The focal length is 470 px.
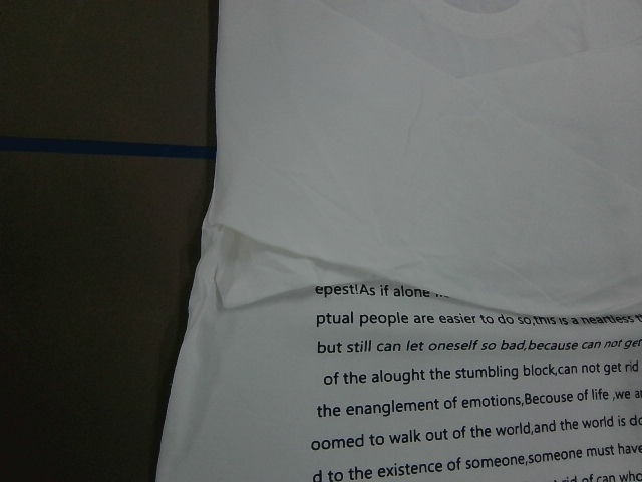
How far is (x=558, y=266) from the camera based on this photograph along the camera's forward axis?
1.337 ft

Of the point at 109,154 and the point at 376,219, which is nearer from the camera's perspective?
the point at 109,154

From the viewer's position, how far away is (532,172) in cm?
41.9

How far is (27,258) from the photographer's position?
314 millimetres

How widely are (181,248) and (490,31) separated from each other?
0.343 m

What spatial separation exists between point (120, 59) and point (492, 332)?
361 mm

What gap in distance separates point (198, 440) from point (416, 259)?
21.0 centimetres

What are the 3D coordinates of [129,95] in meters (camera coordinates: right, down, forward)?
(-0.143, -0.110, 0.348)

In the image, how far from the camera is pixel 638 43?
477mm

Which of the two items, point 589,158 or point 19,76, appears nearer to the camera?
point 19,76

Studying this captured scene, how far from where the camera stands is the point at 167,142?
348 mm

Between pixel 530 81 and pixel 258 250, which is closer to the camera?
pixel 258 250

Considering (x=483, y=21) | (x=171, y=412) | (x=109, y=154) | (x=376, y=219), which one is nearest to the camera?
(x=171, y=412)

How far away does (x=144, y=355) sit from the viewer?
32.0cm

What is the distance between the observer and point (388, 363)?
1.178 feet

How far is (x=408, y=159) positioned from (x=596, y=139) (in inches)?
7.74

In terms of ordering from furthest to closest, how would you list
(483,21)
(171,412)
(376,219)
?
(483,21) > (376,219) > (171,412)

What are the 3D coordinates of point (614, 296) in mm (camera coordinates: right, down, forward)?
(260, 47, 413)

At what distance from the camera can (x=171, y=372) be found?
1.055 feet

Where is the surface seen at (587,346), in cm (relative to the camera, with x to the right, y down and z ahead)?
(22.7, 8.8, 39.8)

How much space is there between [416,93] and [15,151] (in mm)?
314

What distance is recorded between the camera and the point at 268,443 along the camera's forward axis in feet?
1.072

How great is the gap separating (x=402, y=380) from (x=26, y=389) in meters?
0.260
